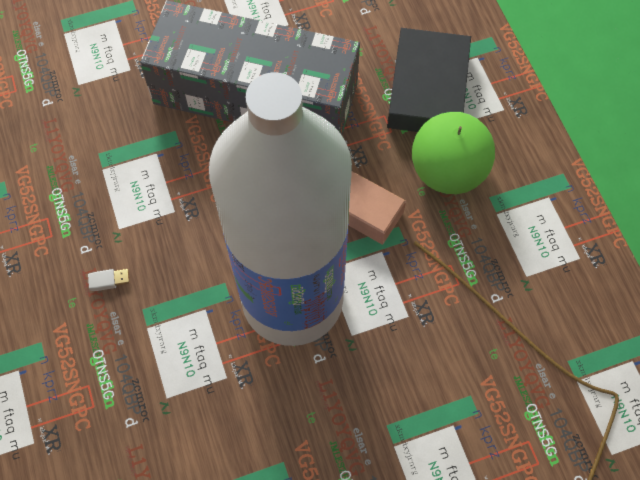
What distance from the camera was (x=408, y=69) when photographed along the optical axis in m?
0.809

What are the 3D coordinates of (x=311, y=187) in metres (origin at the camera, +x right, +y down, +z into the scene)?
(-0.005, -0.030, 0.503)

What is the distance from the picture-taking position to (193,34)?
775mm

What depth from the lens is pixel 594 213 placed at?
778 mm

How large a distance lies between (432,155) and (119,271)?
0.941 ft

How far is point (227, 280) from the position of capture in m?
0.753

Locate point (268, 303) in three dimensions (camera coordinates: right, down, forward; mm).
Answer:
(-38, 47, 638)

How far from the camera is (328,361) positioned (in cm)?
72.3

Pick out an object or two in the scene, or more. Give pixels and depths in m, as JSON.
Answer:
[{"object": "box", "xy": [237, 52], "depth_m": 0.767}, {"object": "bottle", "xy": [284, 211], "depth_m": 0.507}]

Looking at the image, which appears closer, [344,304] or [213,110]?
[344,304]

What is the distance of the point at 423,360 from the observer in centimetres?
72.3

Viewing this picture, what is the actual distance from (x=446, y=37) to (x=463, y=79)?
0.049 metres

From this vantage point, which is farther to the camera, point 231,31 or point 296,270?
point 231,31

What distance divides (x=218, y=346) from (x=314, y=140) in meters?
0.289

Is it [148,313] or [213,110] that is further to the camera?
[213,110]

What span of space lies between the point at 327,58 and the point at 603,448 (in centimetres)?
40.0

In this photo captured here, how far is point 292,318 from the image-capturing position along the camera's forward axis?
663 mm

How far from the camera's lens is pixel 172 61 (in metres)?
0.763
